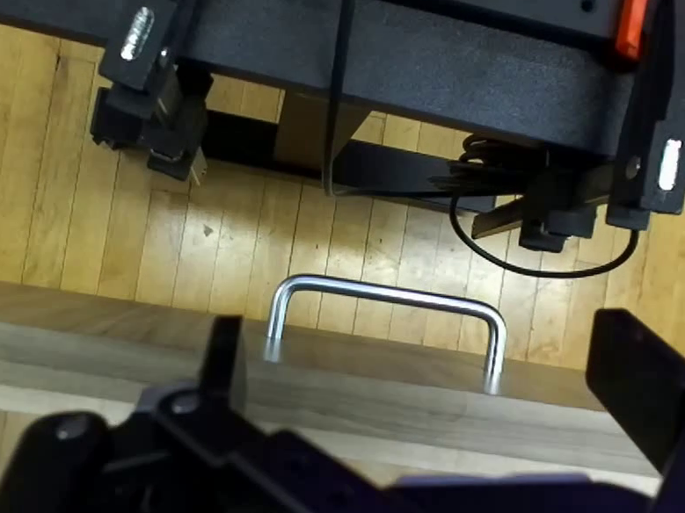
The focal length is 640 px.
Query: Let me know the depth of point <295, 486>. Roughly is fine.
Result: ~0.09 metres
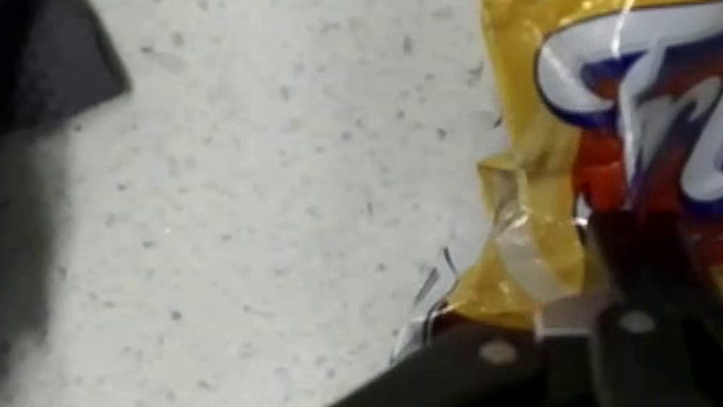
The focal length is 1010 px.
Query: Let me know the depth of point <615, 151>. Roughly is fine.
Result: ~0.15 metres
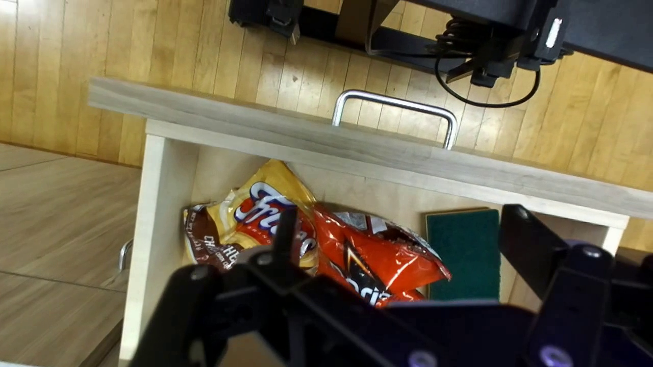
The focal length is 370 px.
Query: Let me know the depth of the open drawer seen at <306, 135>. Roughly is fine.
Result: ~0.25 metres
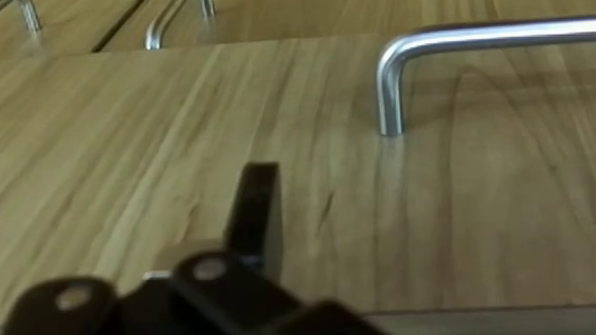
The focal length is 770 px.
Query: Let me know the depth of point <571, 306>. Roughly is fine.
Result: ~0.15 metres
